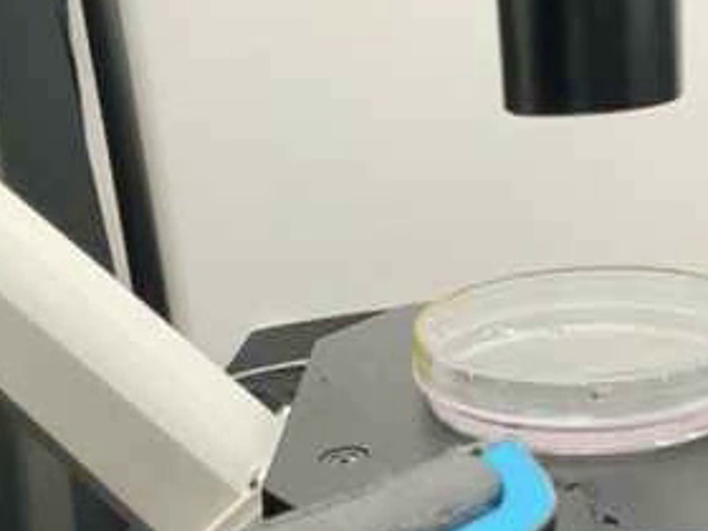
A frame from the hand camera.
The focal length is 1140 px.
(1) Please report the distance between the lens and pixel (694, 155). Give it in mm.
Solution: 1101 mm.
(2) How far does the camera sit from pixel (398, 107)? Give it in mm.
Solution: 1125 mm.
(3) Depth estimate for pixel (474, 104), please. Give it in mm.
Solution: 1115 mm.
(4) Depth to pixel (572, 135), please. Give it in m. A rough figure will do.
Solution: 1.11 m.
